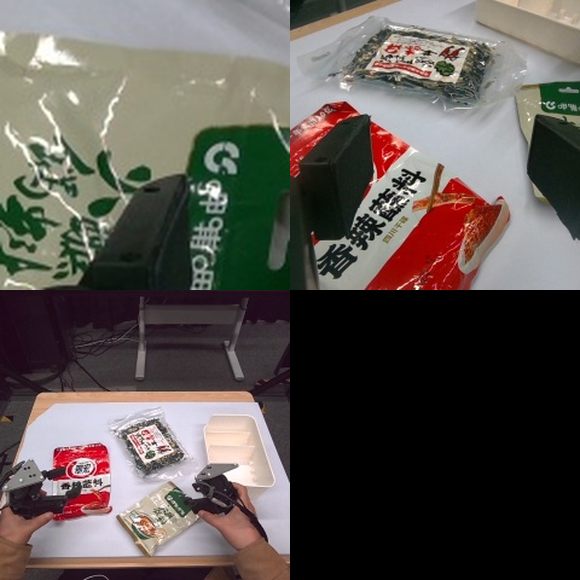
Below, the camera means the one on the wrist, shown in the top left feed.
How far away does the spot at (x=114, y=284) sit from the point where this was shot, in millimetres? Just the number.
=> 72
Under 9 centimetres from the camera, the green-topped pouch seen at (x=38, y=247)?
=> no
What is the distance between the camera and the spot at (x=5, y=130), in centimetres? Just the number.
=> 18.2
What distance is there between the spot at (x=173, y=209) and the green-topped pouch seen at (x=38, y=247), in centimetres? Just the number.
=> 8.1
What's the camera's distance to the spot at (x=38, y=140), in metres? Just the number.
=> 0.181
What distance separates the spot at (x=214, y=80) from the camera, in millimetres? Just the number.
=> 183
